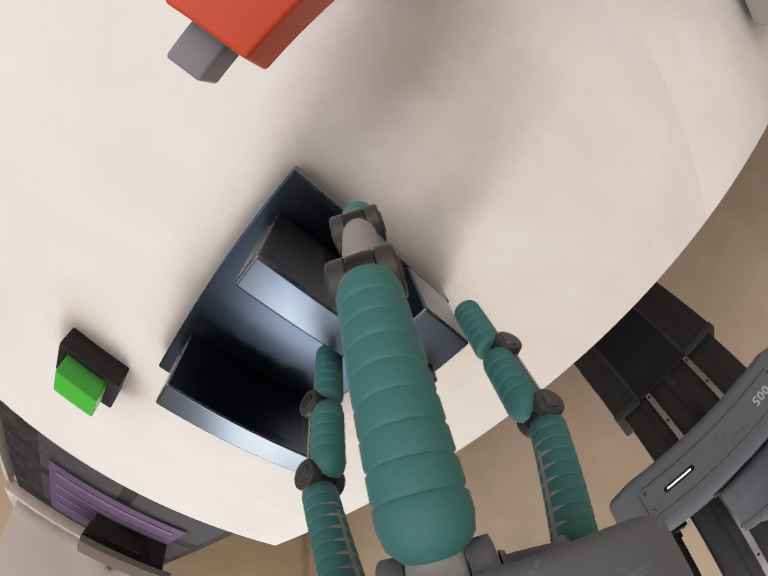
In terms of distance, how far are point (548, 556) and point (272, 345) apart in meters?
0.233

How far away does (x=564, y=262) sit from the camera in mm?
261

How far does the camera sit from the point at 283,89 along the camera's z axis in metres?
0.176

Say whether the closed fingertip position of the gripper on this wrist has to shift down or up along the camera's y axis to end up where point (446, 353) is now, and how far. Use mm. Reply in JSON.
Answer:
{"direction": "down", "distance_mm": 27}

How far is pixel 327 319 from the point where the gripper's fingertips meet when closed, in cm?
3.4

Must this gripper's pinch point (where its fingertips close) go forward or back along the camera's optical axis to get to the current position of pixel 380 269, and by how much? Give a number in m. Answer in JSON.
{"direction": "back", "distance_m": 0.100}

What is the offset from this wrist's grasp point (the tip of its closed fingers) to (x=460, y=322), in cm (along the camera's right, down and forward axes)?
(4.0, 0.8, 1.0)

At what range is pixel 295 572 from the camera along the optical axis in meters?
1.699

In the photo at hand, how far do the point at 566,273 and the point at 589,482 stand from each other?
128.2 centimetres

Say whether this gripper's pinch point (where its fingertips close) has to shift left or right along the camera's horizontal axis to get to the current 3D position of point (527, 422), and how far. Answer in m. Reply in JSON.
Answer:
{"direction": "right", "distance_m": 0.057}

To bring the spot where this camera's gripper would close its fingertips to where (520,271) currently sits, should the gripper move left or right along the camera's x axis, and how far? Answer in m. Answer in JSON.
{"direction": "right", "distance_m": 0.107}

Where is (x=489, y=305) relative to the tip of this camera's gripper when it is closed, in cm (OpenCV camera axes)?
(8.4, 0.3, 9.6)

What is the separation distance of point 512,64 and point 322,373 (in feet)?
0.741

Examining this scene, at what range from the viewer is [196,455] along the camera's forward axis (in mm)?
330

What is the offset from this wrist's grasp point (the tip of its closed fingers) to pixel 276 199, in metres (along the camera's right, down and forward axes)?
(-0.066, -0.063, 0.014)

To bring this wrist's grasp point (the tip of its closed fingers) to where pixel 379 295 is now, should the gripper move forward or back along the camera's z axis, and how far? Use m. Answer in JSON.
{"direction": "back", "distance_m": 0.107}

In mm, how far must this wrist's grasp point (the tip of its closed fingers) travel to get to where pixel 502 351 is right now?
61

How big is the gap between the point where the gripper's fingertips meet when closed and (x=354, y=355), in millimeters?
115

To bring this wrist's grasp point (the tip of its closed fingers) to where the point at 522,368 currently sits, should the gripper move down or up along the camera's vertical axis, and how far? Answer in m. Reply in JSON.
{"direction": "down", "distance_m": 0.026}

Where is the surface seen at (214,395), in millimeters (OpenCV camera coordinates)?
(-115, 73, 204)
